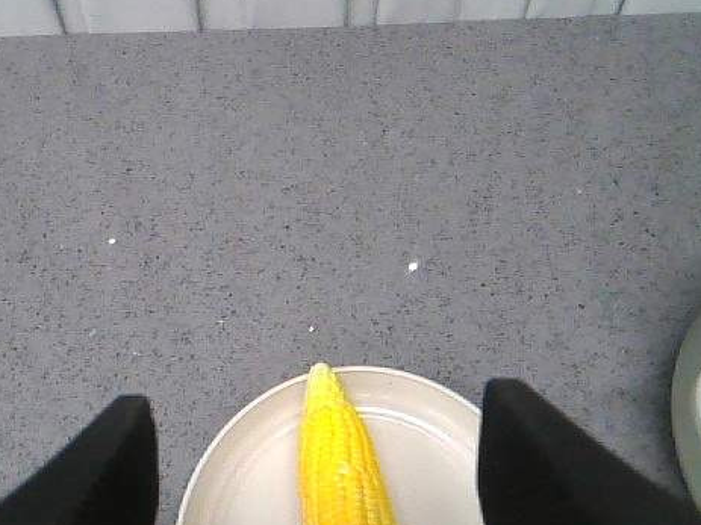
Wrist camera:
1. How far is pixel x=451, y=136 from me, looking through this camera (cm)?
58.8
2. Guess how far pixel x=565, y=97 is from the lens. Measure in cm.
61.4
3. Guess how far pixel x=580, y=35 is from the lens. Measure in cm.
65.5
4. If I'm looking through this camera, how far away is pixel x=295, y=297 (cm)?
50.2
